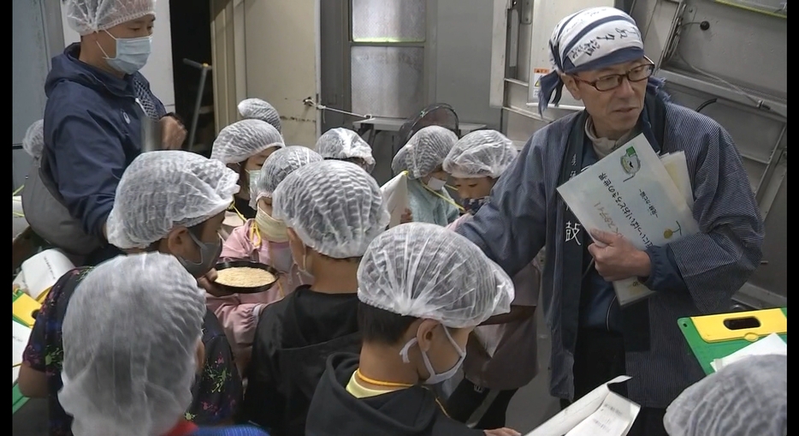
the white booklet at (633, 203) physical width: 23cm.
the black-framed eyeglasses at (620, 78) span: 14cm.
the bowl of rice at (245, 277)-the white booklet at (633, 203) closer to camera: The white booklet.
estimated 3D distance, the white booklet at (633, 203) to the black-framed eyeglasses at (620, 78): 22cm.
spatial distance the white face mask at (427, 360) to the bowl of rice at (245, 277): 57cm.
